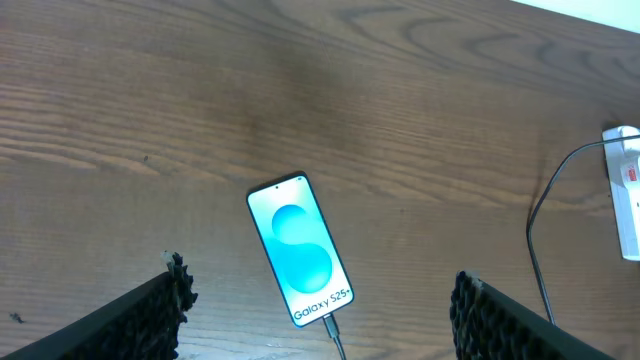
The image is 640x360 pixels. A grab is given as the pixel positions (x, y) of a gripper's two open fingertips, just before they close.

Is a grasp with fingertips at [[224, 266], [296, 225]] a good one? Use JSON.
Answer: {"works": false, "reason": "finger_hits_object"}

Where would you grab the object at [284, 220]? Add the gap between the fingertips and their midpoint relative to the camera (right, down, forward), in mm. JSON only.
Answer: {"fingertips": [[265, 268], [339, 242]], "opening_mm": 90, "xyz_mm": [-22, 86, 373]}

